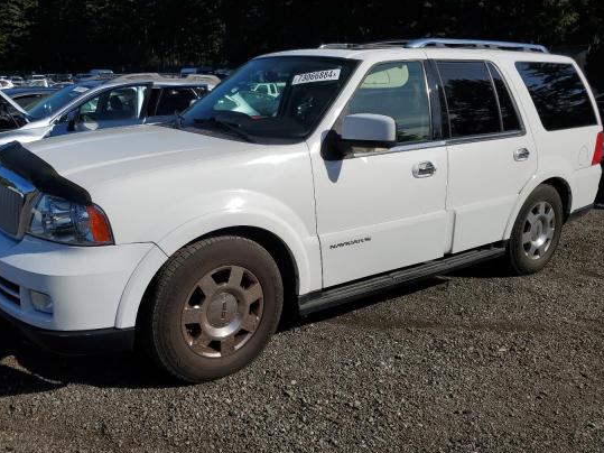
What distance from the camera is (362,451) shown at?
2.81 m

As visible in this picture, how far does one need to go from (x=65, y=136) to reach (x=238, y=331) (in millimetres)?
1777

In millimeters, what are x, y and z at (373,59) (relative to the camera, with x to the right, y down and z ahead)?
(460, -1071, 3891)

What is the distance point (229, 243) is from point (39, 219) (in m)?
0.96

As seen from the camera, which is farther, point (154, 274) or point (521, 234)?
point (521, 234)

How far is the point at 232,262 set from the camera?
10.6 ft

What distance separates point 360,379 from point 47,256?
182 centimetres

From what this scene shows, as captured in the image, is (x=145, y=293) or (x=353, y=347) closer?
(x=145, y=293)

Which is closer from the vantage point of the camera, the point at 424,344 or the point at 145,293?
the point at 145,293

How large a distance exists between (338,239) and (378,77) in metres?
1.10

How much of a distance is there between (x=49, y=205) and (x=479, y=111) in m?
3.06

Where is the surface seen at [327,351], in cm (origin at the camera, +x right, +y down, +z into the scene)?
(16, 78, 380)

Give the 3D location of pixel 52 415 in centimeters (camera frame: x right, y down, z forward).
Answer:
(-127, 96, 303)

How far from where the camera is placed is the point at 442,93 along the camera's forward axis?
13.8 ft

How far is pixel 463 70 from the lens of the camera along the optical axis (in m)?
4.43

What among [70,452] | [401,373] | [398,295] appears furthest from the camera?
[398,295]

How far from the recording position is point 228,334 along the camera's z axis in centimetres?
336

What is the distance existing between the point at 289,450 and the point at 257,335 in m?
0.81

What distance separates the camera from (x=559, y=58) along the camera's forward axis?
211 inches

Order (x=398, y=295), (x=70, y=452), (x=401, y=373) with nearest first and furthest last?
(x=70, y=452), (x=401, y=373), (x=398, y=295)

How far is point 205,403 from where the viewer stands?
10.4ft

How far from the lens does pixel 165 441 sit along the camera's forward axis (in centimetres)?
285

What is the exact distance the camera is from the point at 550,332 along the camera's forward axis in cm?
418
